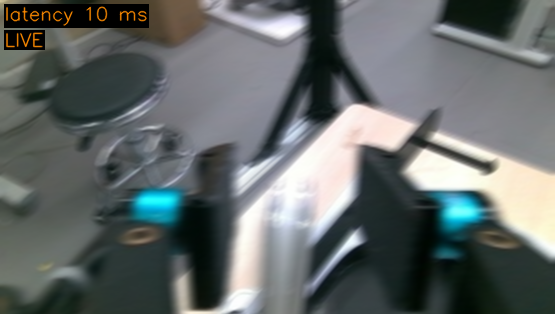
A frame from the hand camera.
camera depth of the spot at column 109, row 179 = 1.22m.
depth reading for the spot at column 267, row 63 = 1.81m.
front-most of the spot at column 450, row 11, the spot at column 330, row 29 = The spot at column 330, row 29.
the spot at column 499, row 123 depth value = 1.42m.
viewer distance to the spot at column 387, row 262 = 0.09m.
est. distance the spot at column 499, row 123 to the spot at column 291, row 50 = 0.99m.
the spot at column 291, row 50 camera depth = 1.89m.
